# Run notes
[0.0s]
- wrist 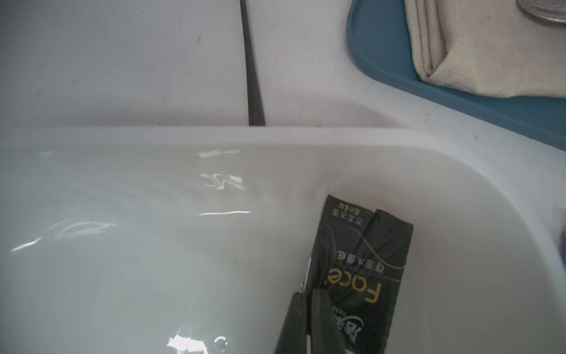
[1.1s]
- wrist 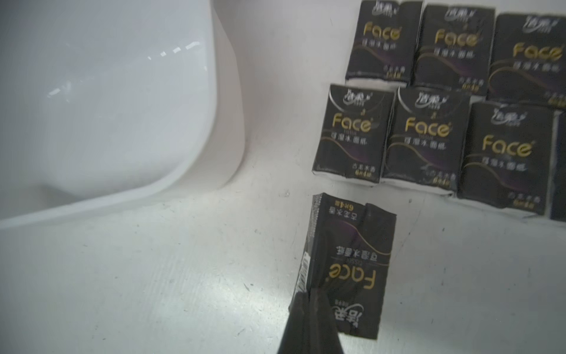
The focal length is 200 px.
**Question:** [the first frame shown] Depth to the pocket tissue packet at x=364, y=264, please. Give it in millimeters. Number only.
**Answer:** 87

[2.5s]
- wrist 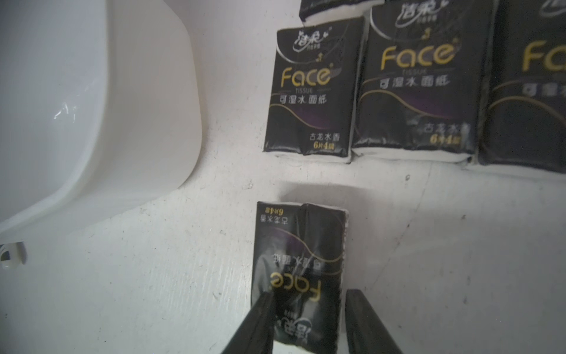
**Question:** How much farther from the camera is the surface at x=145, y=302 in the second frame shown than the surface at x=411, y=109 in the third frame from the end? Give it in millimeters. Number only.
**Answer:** 21

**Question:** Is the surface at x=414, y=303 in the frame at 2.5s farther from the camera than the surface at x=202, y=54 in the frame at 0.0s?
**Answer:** No

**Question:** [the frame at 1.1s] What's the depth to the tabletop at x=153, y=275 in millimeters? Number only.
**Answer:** 165

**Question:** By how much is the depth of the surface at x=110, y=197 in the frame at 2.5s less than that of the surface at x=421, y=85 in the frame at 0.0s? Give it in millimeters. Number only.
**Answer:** 31

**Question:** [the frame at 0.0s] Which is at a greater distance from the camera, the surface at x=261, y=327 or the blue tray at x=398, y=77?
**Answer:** blue tray at x=398, y=77

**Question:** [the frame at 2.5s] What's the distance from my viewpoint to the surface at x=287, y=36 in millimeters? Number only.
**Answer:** 102

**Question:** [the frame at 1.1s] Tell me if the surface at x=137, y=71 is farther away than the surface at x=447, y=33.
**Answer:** Yes

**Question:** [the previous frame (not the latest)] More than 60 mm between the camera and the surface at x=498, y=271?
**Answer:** Yes

